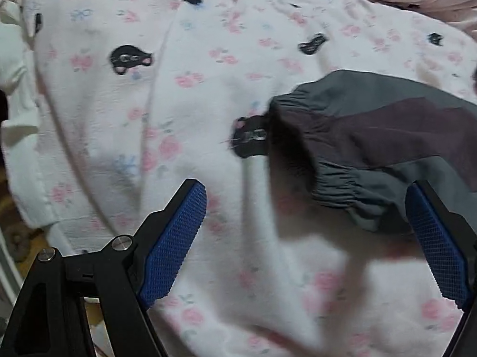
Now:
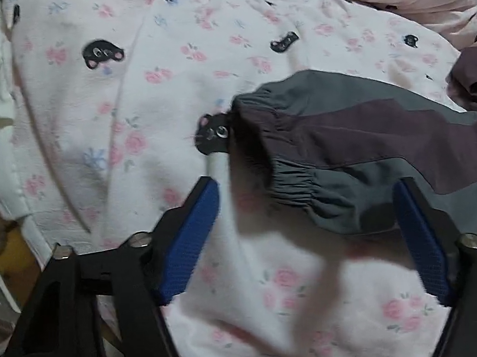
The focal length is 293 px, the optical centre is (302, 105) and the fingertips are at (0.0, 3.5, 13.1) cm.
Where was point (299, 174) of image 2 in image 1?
[342, 175]
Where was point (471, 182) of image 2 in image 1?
out of view
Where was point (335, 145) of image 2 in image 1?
[374, 145]
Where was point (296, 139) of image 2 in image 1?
[335, 140]
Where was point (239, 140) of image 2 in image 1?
[276, 142]
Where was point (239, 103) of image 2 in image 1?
[276, 105]
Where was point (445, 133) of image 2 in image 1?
[475, 131]
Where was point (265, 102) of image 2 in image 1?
[302, 104]
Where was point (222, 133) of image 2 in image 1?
[260, 135]
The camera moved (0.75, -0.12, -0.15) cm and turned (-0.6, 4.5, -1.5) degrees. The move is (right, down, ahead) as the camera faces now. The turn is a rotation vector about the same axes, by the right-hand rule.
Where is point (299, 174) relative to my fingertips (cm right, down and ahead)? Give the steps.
Match in image 1: (342, 175)
Lens distortion: small
Corrected for the turn = (342, 175) rotated by (0.6, -4.5, 1.5) degrees = (317, 172)
Disparity in x = 317 - 299 = 18 px
Pixels from centre = 317 - 302 = 15 px
Depth = (focal length · move right - pixels from centre · move ahead) / disparity = (293 · 0.75 - 15 · (-0.15)) / 18 = (219.75 - (-2.25)) / 18 = 222 / 18 = 12.3 cm
Right of the camera = (x - centre x) · depth / focal length = (299 - 302) · 12.3 / 293 = -0.1 cm
Down from the camera = (y - centre y) · depth / focal length = (174 - 105) · 12.3 / 293 = 2.9 cm
Offset = (right, down, depth) - fingertips = (-0.1, 2.9, 12.3) - (0.0, 3.5, 13.1) = (-0.1, -0.6, -0.8) cm
Between the fingers? yes
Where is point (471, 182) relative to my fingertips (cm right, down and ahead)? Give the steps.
Match in image 1: out of view, so can't triangulate
Depth by eye ≈ 19.5 cm
Right of the camera ≈ 13.2 cm
Down from the camera ≈ 6.0 cm
Offset = (right, down, depth) - fingertips = (13.2, 6.0, 19.5) - (0.0, 3.5, 13.1) = (13.2, 2.5, 6.4) cm
Between the fingers? no
